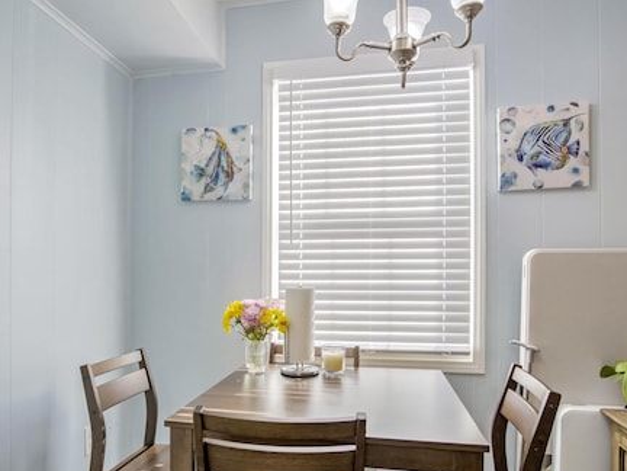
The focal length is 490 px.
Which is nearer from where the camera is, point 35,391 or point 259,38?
point 35,391

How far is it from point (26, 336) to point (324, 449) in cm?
133

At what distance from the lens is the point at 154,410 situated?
2029 millimetres

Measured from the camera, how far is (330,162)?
2627 mm

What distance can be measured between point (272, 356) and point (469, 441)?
3.99ft

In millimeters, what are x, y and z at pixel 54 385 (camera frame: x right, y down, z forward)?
(-1121, 650, 1980)

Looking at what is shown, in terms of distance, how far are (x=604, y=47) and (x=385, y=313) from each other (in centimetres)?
161

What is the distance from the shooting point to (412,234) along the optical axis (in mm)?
2543

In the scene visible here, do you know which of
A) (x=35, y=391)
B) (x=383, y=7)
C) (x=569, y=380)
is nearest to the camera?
(x=35, y=391)

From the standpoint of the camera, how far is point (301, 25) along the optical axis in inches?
105

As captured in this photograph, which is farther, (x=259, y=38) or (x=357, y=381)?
(x=259, y=38)

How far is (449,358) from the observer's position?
2.46 metres

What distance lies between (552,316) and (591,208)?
56 cm

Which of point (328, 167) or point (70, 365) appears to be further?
point (328, 167)

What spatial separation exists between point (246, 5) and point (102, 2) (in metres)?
0.90

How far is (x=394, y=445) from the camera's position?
50.7 inches

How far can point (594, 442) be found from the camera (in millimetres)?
2085

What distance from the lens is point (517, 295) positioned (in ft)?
8.03

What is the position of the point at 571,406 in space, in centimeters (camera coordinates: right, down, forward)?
(110, 74, 218)

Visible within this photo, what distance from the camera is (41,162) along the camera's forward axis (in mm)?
1970

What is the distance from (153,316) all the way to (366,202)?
52.4 inches

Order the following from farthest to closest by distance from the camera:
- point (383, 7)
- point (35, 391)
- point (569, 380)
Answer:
point (383, 7), point (569, 380), point (35, 391)

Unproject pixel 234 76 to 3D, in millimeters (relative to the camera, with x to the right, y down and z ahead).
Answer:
(-441, -870, 2702)
